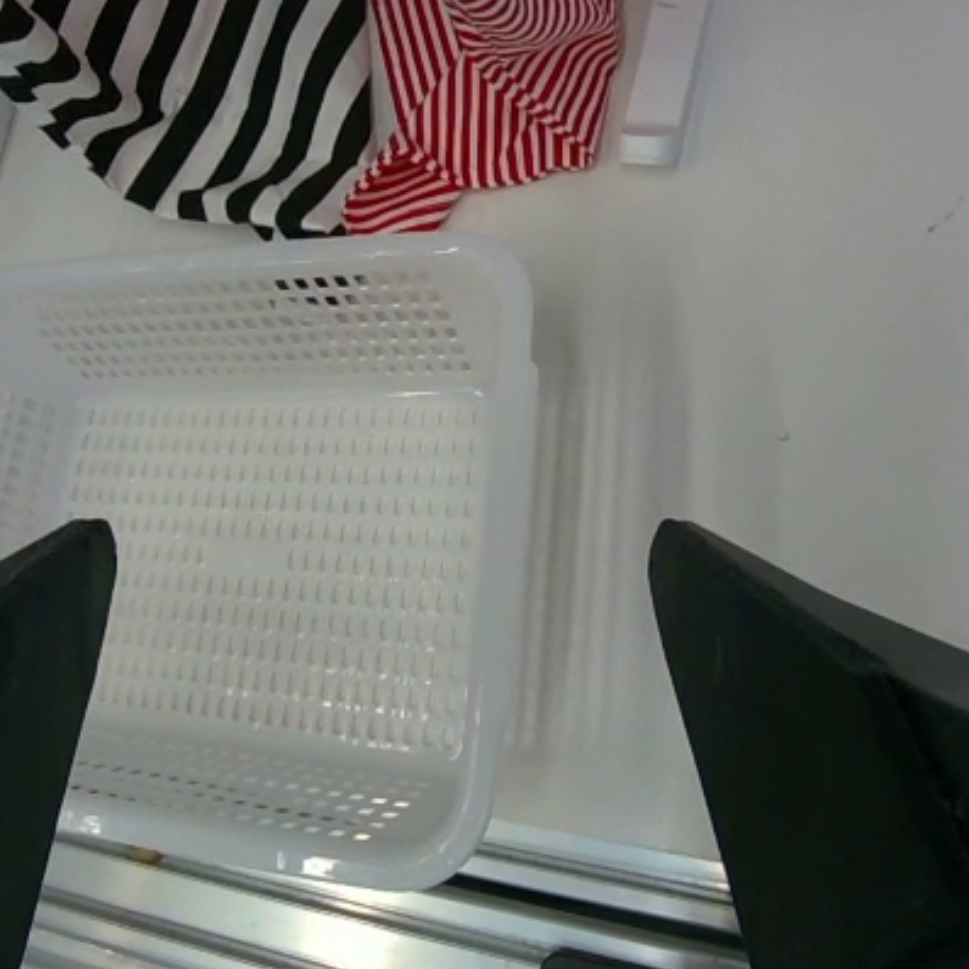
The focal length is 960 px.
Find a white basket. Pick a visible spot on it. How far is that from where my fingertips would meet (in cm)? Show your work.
Where the fingertips would meet: pixel (378, 539), depth ≈ 14.9 cm
White basket: pixel (290, 422), depth ≈ 53.6 cm
Forward = object depth − fingertip depth = 53.6 − 14.9 = 38.7 cm
Right of the fingertips ≈ -5.4 cm
Down from the fingertips ≈ -1.5 cm
Straight-line distance = √(forward² + right² + down²) = √(38.7² + (-5.4)² + (-1.5)²) = 39.1 cm
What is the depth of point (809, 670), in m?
0.094
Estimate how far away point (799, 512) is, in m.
0.424
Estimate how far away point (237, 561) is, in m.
0.522
